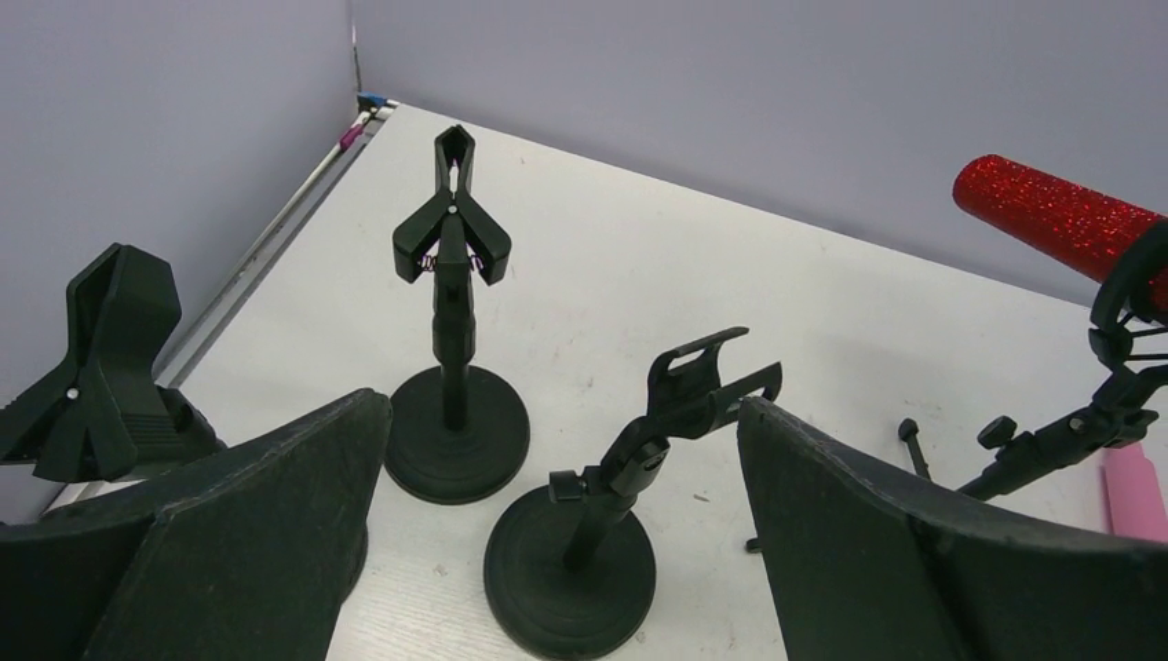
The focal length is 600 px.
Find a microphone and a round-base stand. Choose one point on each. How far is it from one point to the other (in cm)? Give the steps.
Microphone: at (1076, 223), depth ≈ 31.7 cm
Round-base stand: at (569, 613), depth ≈ 37.2 cm
Gap across the image ≈ 36.0 cm
Depth gap = 37.2 - 31.7 = 5.5 cm
Total distance = √(gap across the image² + depth gap²) = √(36.0² + 5.5²) = 36.4 cm
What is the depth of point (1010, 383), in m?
0.568
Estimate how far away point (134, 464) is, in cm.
18.8
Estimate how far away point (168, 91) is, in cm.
41.3
